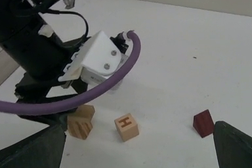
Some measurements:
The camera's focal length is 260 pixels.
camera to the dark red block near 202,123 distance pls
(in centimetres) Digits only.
42.6
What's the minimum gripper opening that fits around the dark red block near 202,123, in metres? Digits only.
0.033
